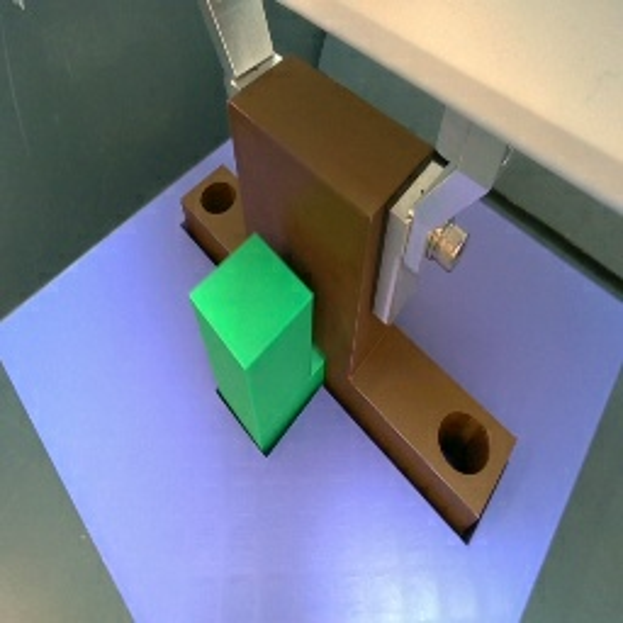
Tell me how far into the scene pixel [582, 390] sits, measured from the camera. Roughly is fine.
Approximately 17 centimetres.
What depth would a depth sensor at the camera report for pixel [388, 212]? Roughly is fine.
Approximately 11 centimetres.
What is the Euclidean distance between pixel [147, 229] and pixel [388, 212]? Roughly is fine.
Approximately 15 centimetres.
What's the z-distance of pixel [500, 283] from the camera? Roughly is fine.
Approximately 20 centimetres.
